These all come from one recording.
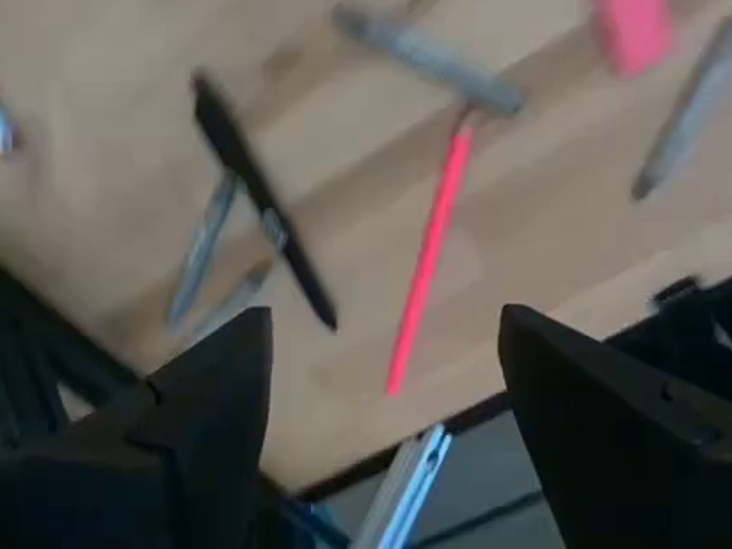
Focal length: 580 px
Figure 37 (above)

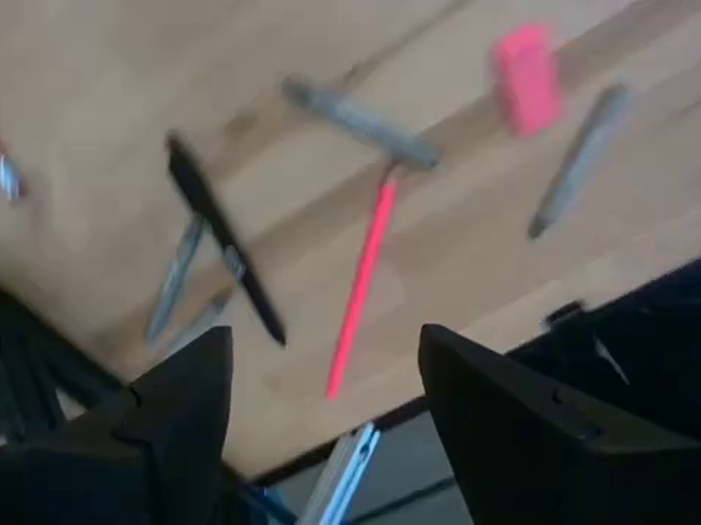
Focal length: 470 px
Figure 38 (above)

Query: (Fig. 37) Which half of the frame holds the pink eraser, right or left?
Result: right
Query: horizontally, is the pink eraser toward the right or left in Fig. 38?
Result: right
